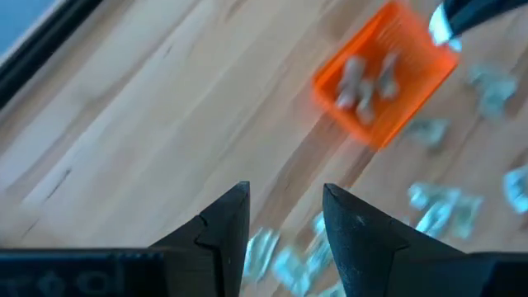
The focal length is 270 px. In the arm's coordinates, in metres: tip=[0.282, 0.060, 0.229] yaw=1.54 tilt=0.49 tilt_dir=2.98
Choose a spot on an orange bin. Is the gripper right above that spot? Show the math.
Orange bin: at (394, 33)
Where the gripper would land: (261, 191)
Offset right in the image ~ 0.172 m
Offset up in the image ~ 0.204 m
Image right, in the arm's axes = (cos(yaw), sin(yaw)) = (cos(1.54), sin(1.54)) = (0.031, 1.000)
Image up, in the arm's axes = (-sin(yaw), cos(yaw)) = (-1.000, 0.031)
Move = offset right * image right + offset up * image up = 0.172 * (0.031, 1.000) + 0.204 * (-1.000, 0.031) = (-0.199, 0.178) m
Target = tip + move = (0.282, 0.060) + (-0.199, 0.178) = (0.083, 0.238) m
Length of the move = sqrt((-0.199)**2 + 0.178**2) = 0.267 m
Lined up (within 0.02 m)? 0.267 >= 0.02, so no
